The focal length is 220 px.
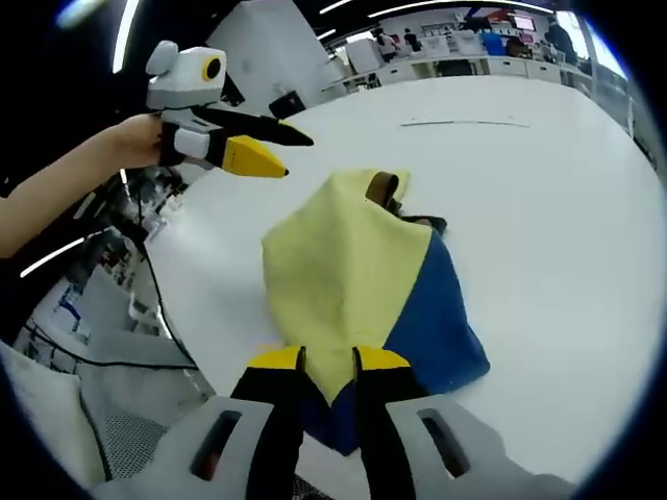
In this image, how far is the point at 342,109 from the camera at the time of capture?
28.73 inches

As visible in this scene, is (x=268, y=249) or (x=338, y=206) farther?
(x=268, y=249)

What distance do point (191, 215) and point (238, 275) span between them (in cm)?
63.2

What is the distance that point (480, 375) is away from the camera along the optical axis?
103 mm

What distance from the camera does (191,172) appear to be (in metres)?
6.384

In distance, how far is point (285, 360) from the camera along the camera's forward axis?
9.4 centimetres

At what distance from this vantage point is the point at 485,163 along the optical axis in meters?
0.231

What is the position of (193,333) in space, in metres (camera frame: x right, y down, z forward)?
(-0.207, 0.128, 0.275)

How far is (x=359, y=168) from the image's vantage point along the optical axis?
35.8 cm

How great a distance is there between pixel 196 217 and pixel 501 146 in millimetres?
859

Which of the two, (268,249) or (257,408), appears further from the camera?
(268,249)

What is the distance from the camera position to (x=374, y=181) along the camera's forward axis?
0.207m

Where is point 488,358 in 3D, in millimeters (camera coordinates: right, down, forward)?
(112, 76, 110)

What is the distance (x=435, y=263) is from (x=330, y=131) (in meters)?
0.565

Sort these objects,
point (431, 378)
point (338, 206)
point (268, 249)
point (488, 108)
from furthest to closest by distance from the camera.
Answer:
point (488, 108), point (268, 249), point (338, 206), point (431, 378)

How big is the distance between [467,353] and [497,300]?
0.059 metres

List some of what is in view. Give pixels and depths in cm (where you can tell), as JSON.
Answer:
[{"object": "yellow garment", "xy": [339, 266], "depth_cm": 16.2}, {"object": "white table", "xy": [542, 177]}]

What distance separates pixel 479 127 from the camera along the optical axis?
0.288 metres
